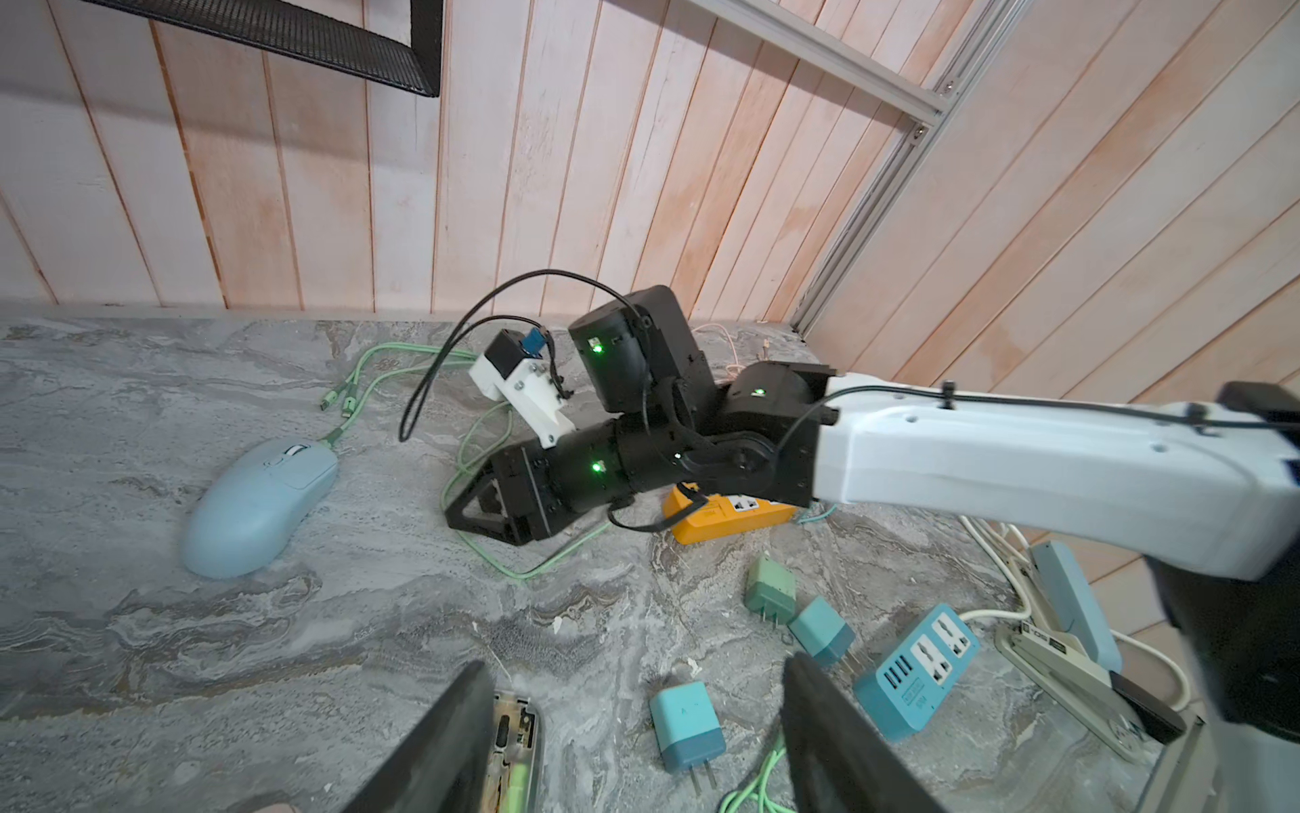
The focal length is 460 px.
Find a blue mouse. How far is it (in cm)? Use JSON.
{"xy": [246, 517], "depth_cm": 29.9}
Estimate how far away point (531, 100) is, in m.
0.479
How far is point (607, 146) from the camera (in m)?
0.545
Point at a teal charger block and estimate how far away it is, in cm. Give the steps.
Pixel: (688, 732)
Opposite edges: (656, 735), (716, 716)
Span in the image = √((716 − 656)² + (735 − 716)²) = 63 px
True span ≈ 4.4 cm
Depth = focal length × true span ÷ span in the image = 460 × 4.4 ÷ 63 = 32.1 cm
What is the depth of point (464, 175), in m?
0.497
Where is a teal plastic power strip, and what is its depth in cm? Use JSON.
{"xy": [900, 692], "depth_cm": 38.6}
